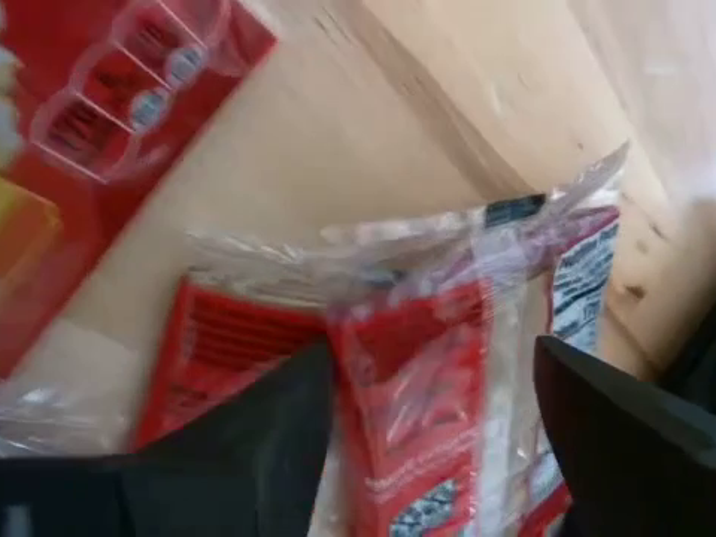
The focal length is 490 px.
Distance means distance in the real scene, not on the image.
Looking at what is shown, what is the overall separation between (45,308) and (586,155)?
0.472 ft

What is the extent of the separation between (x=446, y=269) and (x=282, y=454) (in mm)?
64

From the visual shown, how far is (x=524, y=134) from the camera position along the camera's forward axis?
0.435 feet

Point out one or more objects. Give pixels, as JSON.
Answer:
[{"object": "clear-wrapped red bag", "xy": [413, 433]}]

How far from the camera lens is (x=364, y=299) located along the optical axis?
0.367ft

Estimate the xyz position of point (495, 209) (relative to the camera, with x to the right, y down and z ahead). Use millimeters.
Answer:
(39, -16, 132)

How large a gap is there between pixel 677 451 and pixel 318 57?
0.095 m

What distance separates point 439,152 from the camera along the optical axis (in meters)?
0.123

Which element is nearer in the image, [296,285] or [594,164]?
[296,285]

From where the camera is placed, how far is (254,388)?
7.9 centimetres

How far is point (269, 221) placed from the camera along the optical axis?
0.111m

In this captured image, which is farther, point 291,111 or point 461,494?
point 461,494

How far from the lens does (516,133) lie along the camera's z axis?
0.131m

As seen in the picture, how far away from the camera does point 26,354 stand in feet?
0.293

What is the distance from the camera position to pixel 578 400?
8.2 centimetres

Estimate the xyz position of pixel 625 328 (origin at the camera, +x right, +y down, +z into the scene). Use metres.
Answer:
(0.107, 0.024, 0.184)
